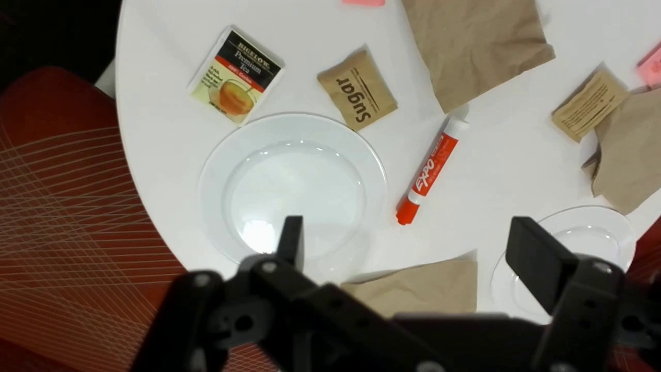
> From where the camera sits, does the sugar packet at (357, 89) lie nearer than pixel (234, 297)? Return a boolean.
False
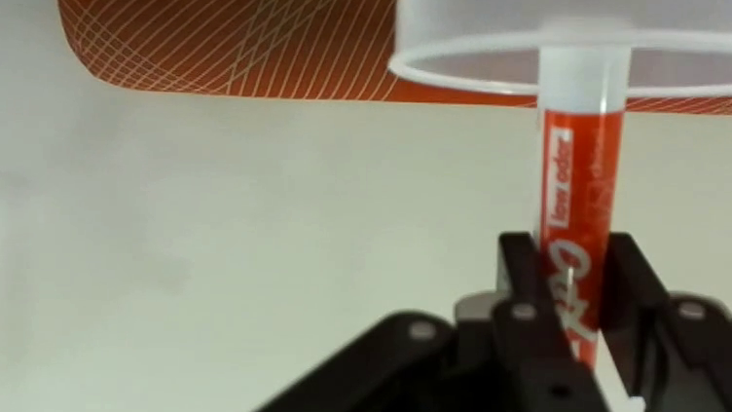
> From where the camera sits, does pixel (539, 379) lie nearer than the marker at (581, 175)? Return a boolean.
True
